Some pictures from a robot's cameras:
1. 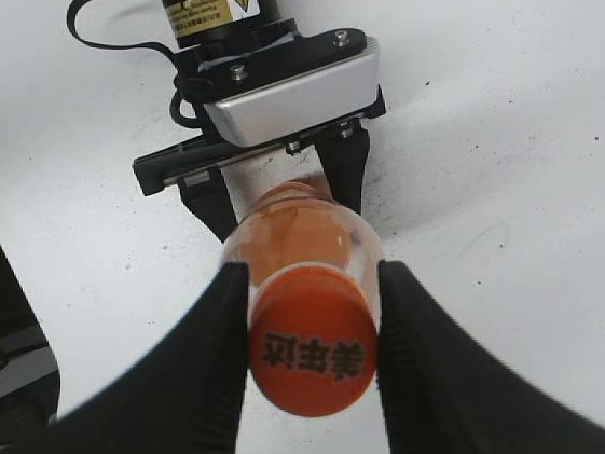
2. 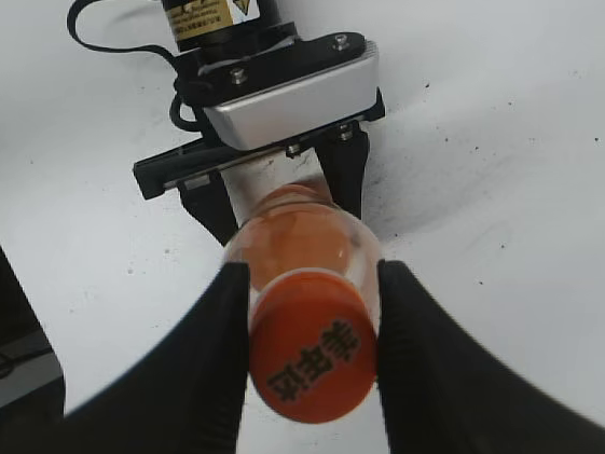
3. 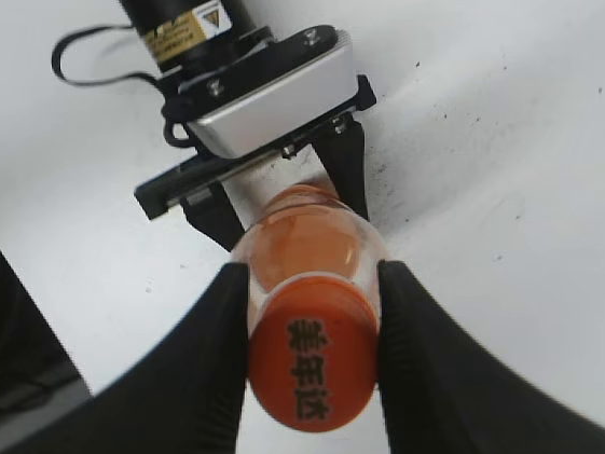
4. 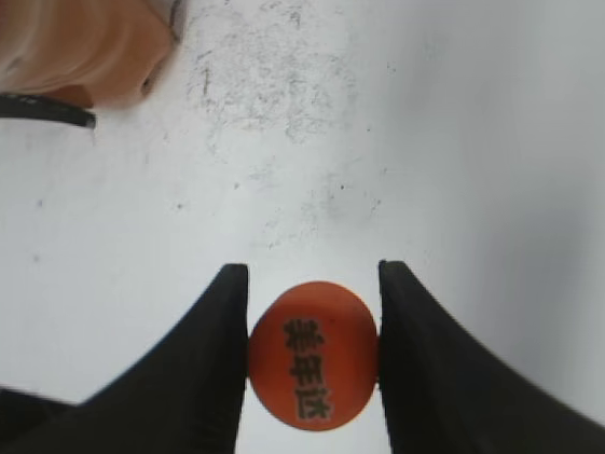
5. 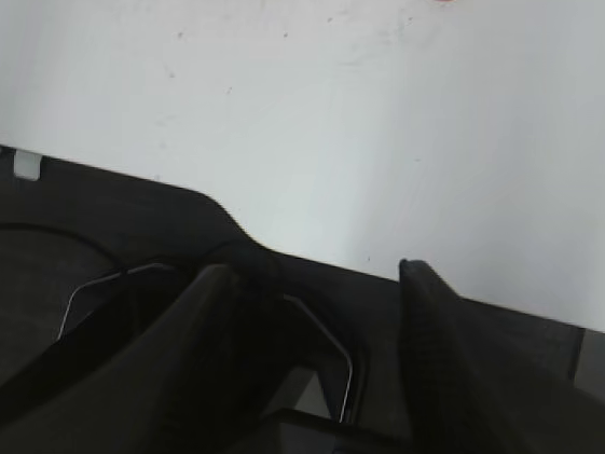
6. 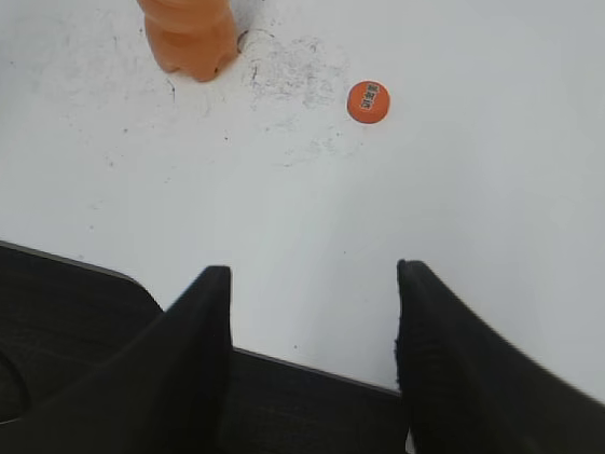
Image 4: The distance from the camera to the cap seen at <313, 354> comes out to 10.7 cm.
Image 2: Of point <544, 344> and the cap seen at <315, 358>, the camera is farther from point <544, 344>.
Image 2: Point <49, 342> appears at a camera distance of 38.2 cm.
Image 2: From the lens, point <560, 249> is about 34.6 cm away.
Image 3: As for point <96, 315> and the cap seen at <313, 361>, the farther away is point <96, 315>.
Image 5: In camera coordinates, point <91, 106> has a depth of 34.0 cm.
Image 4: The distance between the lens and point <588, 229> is 22.2 cm.
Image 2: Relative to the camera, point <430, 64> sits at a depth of 33.5 cm.
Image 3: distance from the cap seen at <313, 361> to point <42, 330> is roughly 36.0 cm
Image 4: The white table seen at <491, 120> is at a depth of 22.2 cm.
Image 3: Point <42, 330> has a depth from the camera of 40.5 cm.
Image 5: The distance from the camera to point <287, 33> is 32.0 cm.
